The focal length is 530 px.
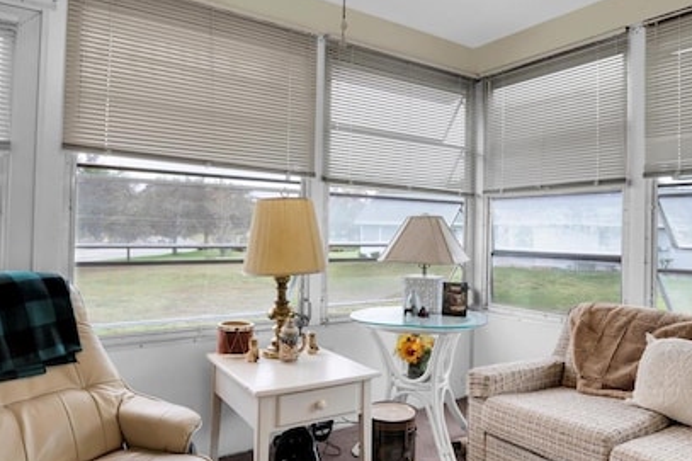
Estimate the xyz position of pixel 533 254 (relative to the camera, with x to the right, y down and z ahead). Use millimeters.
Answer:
(1323, 165, 3707)

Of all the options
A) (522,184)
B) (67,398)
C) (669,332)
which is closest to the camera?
(67,398)

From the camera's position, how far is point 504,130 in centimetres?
386

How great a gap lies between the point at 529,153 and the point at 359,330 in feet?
5.60

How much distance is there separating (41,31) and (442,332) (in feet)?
7.86

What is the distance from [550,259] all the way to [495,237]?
478mm

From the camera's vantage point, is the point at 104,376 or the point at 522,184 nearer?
the point at 104,376

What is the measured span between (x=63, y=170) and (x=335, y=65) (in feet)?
5.61

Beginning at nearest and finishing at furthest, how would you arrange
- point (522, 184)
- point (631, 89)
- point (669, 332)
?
point (669, 332), point (631, 89), point (522, 184)

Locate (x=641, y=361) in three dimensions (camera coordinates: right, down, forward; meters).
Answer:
(1.36, 0.60, 2.41)

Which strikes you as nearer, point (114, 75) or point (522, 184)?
point (114, 75)

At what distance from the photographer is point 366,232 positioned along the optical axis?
3617 mm

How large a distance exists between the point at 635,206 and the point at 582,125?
2.09 feet

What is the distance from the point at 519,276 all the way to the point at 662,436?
1751 mm

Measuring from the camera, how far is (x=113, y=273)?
2691 mm

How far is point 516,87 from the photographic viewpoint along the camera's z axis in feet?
12.4

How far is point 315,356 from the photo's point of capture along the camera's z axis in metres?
2.68

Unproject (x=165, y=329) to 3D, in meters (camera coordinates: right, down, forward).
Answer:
(-0.95, 0.52, 2.81)

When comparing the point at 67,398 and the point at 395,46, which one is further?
the point at 395,46

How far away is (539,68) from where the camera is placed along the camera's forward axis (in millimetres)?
3626

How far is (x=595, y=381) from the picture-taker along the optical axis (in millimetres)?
2601

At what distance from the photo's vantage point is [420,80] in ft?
12.4

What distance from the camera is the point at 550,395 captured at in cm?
258
